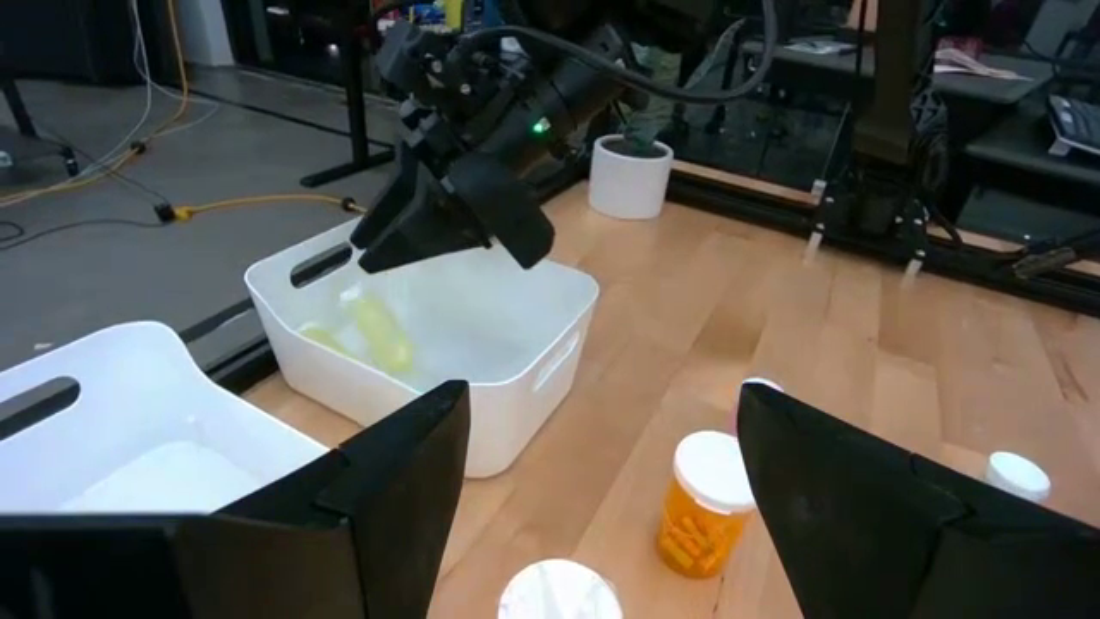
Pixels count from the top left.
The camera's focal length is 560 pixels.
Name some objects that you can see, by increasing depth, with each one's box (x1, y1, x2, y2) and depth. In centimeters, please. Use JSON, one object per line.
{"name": "orange pill bottle", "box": [657, 432, 756, 578], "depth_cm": 25.0}
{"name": "white bottle cap", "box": [674, 432, 756, 514], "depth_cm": 25.9}
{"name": "white bottle cap", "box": [985, 452, 1050, 502], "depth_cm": 28.2}
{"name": "white plastic bin", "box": [0, 322, 327, 514], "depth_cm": 30.5}
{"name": "yellow translucent bottle", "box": [297, 322, 354, 358], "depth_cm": 38.4}
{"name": "yellow translucent bottle", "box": [340, 285, 414, 375], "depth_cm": 40.4}
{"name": "white plastic bin", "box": [246, 220, 598, 478], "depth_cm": 42.2}
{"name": "white plant pot", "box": [590, 134, 674, 220], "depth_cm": 63.7}

